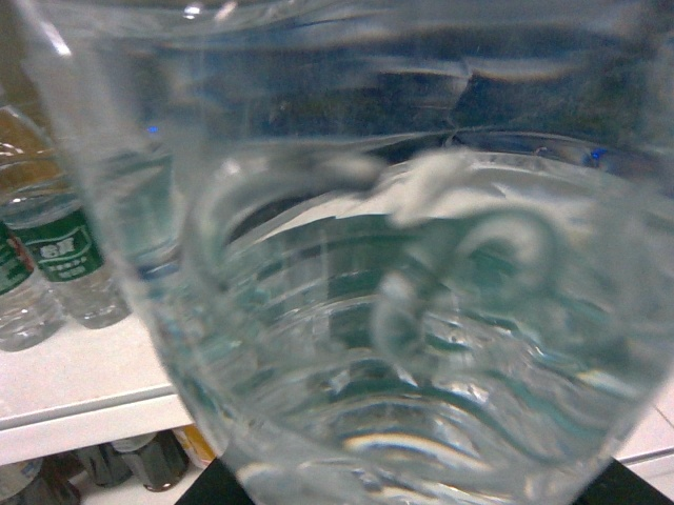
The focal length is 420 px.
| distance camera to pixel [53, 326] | 393 mm |
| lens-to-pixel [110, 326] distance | 396 mm |
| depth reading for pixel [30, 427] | 316 mm |
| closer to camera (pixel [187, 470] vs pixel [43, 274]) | pixel [43, 274] |
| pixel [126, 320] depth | 400 mm |
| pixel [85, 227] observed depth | 330 mm |
